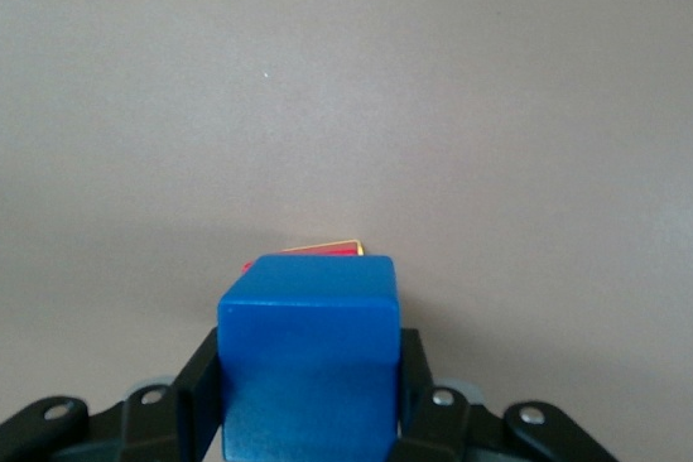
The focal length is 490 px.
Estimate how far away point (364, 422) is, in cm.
12.8
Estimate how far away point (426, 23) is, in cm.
30.7
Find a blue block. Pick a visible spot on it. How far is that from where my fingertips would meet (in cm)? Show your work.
Where the fingertips would meet: pixel (318, 355), depth ~ 16.4 cm
Blue block: pixel (309, 323), depth ~ 12.8 cm
Forward = object depth - fingertip depth = 12.8 - 16.4 = -3.6 cm
Right of the fingertips ~ 0.0 cm
Down from the fingertips ~ -2.1 cm
Distance = sqrt(forward**2 + right**2 + down**2) = sqrt((-3.6)**2 + 0.0**2 + (-2.1)**2) = 4.2 cm
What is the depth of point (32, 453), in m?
0.096
